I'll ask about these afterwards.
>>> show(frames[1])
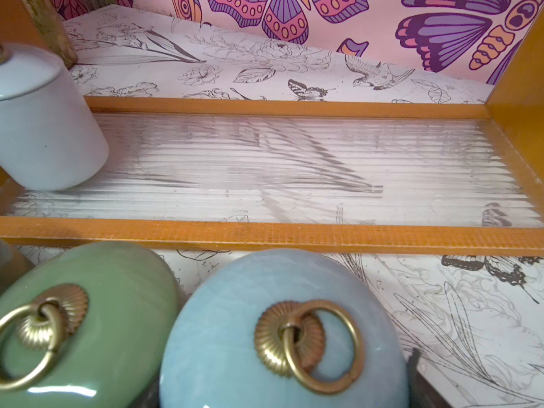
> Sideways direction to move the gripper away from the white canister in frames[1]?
Right
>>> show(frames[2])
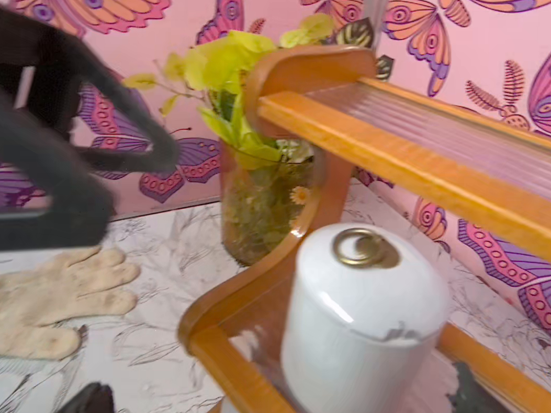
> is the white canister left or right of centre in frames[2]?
Right
